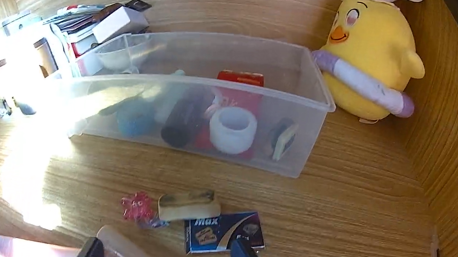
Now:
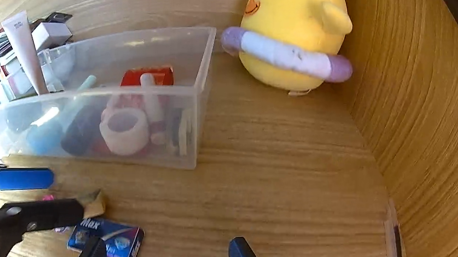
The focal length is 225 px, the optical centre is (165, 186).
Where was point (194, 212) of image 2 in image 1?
[300, 218]
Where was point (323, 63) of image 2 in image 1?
[399, 100]
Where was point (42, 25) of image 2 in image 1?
[123, 9]
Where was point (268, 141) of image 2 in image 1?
[349, 162]
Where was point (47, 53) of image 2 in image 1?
[128, 38]
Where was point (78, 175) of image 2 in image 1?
[178, 167]
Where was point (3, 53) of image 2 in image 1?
[76, 29]
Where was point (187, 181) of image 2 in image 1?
[292, 188]
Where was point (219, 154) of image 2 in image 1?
[314, 168]
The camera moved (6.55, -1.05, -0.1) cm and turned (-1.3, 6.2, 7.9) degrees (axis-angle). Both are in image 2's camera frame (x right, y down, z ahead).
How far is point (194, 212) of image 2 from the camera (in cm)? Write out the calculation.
In image 1: (300, 218)
Lens distortion: too large to triangulate
Depth by eye ≈ 15.3 cm
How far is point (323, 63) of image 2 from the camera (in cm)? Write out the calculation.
In image 1: (399, 100)
Lens distortion: too large to triangulate
Depth by eye ≈ 13.8 cm
